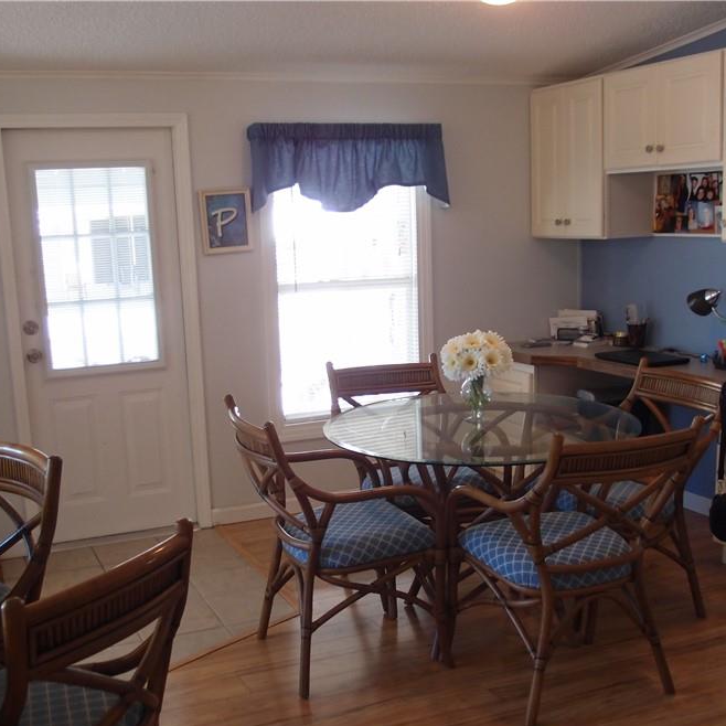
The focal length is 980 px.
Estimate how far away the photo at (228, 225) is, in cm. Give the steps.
Opposite edges: (224, 190), (224, 253)
True size ≈ 30.8 cm
Apparent size = 253 − 190 = 63 px
Distance = focal length × true size ÷ apparent size = 980 × 30.8 ÷ 63 = 479.1 cm
